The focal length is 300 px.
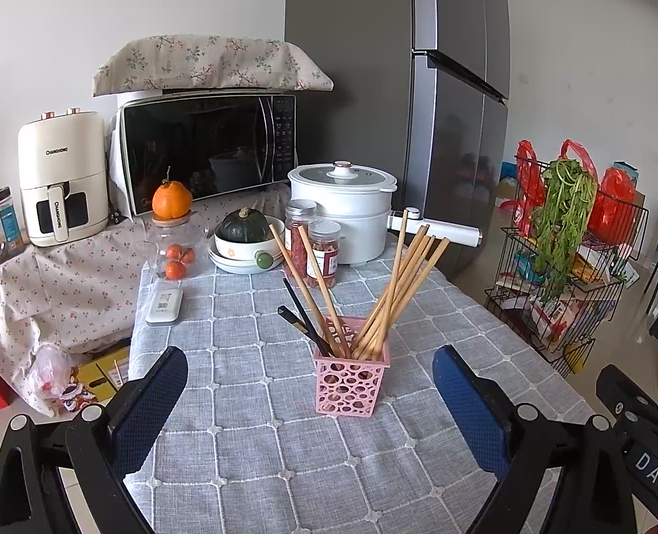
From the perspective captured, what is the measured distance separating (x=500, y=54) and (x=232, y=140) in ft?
3.666

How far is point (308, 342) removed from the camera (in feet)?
1.462

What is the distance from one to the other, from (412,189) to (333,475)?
69.6 cm

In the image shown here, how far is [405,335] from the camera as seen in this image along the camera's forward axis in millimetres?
466

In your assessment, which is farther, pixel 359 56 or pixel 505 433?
pixel 359 56

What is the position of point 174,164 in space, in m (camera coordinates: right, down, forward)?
(-0.336, -0.227, 0.573)

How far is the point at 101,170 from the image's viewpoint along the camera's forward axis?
52.9 centimetres

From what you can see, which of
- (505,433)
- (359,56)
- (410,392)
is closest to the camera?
(505,433)

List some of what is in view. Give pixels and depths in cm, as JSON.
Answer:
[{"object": "grey tablecloth", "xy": [263, 461], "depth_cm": 26.9}, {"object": "air fryer", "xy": [62, 181], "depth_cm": 42.8}]

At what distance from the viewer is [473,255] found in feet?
4.334

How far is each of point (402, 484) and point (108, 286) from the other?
0.711m

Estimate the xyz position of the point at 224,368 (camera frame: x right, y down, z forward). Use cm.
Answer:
(-14.3, 14.1, 38.4)

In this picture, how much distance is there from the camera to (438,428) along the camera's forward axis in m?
0.311

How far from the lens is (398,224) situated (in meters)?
0.633

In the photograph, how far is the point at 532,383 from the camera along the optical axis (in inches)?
13.90

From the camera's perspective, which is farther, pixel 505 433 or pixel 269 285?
pixel 269 285

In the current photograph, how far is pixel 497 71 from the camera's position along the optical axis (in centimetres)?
87.2

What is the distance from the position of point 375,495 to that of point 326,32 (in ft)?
3.616
